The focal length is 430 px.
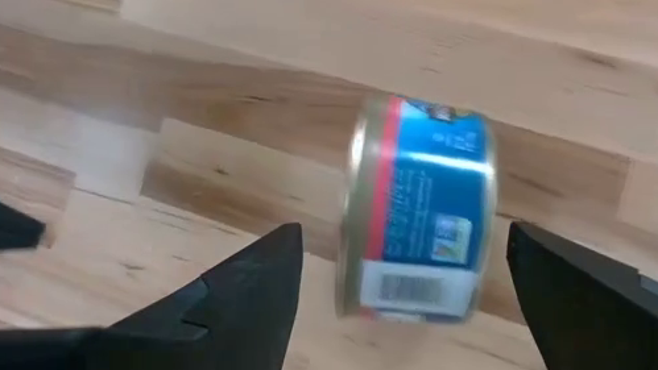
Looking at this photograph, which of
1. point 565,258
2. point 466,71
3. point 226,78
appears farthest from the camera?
point 226,78

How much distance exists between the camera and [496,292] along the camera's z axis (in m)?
0.193

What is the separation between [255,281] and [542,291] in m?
0.058

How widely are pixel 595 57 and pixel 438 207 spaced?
5.28 inches

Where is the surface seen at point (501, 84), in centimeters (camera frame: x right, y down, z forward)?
(8.3, -4.8, 19.7)

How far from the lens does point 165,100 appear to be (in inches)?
9.43

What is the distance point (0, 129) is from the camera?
0.867 ft

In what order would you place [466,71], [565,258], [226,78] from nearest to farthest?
[565,258], [466,71], [226,78]

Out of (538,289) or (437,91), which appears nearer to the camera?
(538,289)

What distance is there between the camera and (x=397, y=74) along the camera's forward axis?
21.0 centimetres

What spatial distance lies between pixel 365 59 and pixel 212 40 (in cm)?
8.6

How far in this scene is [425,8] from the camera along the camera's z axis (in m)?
0.208

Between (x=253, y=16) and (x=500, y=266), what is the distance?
0.180 m

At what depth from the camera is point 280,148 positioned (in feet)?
0.728

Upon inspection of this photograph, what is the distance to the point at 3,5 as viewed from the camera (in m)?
0.270

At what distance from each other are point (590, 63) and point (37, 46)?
0.996 ft

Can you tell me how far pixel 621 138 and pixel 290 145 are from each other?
15.8cm

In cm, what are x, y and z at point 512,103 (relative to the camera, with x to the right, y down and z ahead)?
(8.8, -3.9, 19.5)

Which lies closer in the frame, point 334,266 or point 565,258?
point 565,258

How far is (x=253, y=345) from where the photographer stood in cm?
7.6

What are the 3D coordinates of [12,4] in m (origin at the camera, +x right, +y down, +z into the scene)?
(-0.189, -0.109, 0.269)

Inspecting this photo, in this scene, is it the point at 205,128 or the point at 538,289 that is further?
the point at 205,128

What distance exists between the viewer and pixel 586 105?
0.614ft
